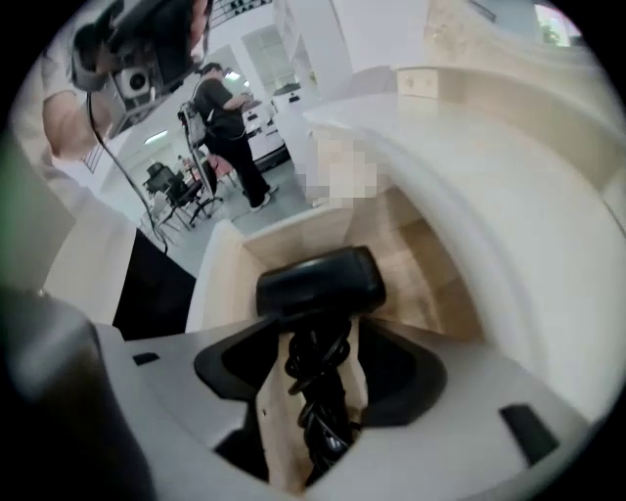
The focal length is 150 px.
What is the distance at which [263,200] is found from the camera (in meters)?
1.51

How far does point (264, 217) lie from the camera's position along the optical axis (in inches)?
55.28

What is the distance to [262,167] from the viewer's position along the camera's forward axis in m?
1.96

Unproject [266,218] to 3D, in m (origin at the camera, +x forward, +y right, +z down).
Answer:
(1.387, -0.474, -0.279)

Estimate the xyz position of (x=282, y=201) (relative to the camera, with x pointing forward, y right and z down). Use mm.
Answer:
(1474, -342, -479)

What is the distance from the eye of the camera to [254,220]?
4.668ft

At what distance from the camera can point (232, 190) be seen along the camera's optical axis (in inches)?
78.74

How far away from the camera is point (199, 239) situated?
5.165 feet

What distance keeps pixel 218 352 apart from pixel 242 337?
0.58 inches

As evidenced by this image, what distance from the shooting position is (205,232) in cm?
159.9

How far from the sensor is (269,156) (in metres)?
1.90

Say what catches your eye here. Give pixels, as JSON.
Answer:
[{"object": "hair dryer", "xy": [319, 276]}, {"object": "drawer", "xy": [420, 261]}]
